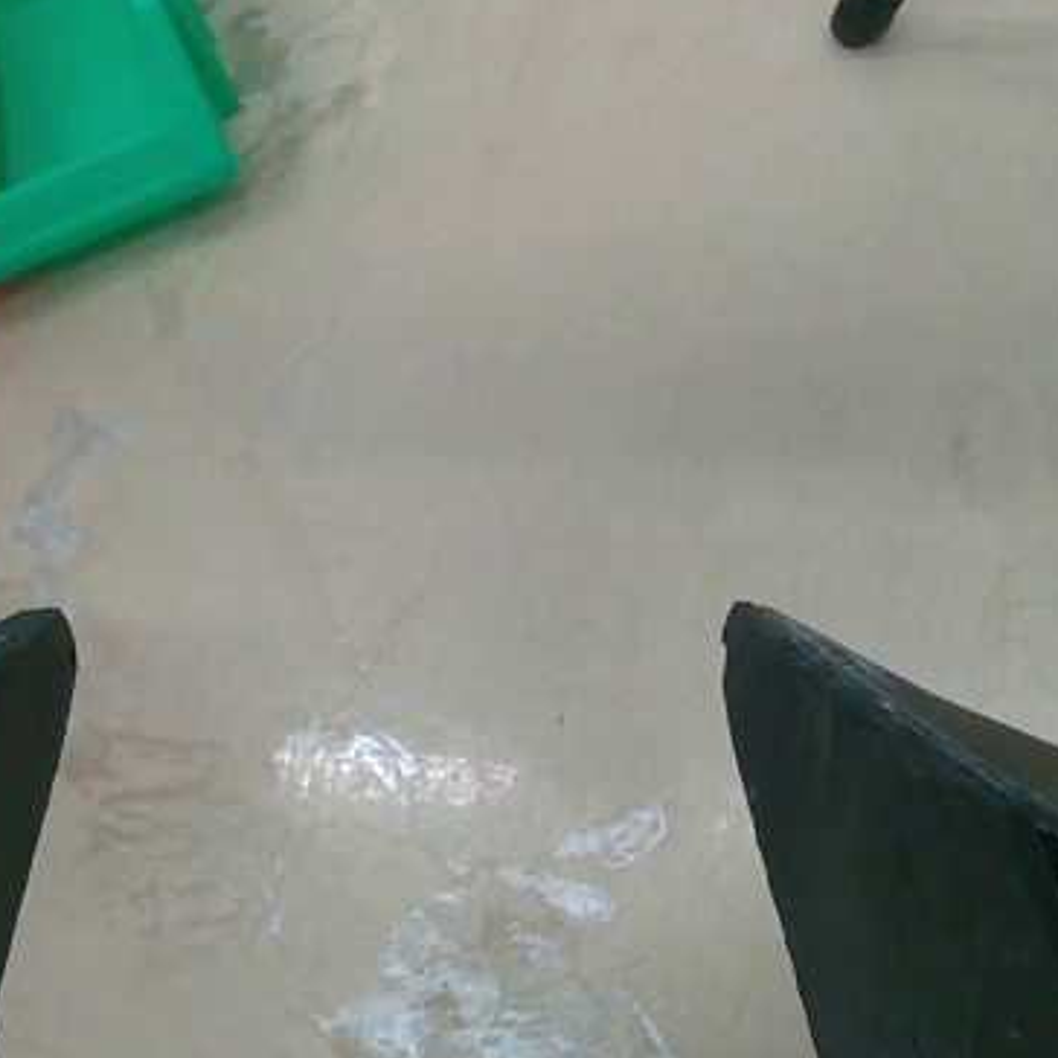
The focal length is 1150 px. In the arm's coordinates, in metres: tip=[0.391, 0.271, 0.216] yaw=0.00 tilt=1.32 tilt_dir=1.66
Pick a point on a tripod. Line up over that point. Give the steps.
Tripod: at (873, 1)
Going straight down, the gripper lands at: (646, 838)
Offset right in the picture ≈ 0.101 m
Offset up in the picture ≈ 0.244 m
Picture right, in the arm's axes = (cos(yaw), sin(yaw)) = (cos(0.00), sin(0.00)) = (1.000, 0.000)
Picture up, in the arm's axes = (-sin(yaw), cos(yaw)) = (0.000, 1.000)
Move = offset right × picture right + offset up × picture up = 0.101 × (1.000, 0.000) + 0.244 × (0.000, 1.000) = (0.101, 0.244) m
New position = tip + move = (0.391, 0.271) + (0.101, 0.244) = (0.492, 0.515) m
Distance to move = √(0.101² + 0.244²) = 0.264 m
Lined up before moving (within 0.02 m)? 0.264 ≥ 0.02, so no
